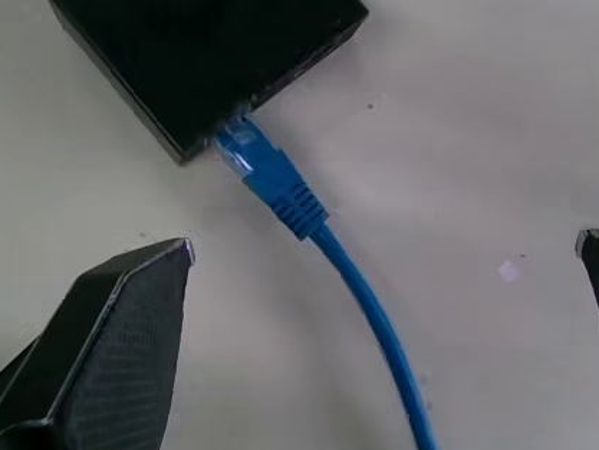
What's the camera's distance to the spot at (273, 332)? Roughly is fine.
14 centimeters.
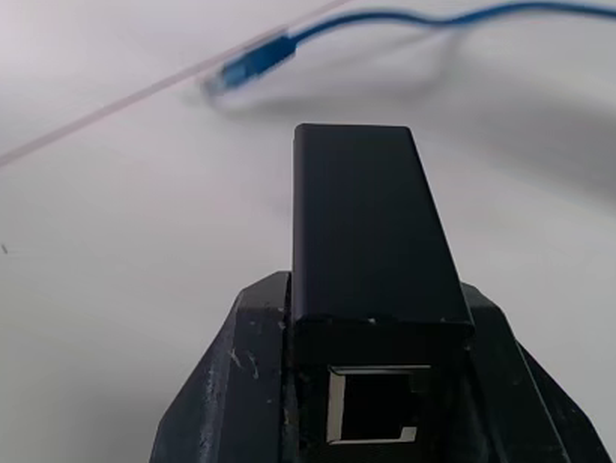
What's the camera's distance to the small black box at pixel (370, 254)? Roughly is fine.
7 centimeters.
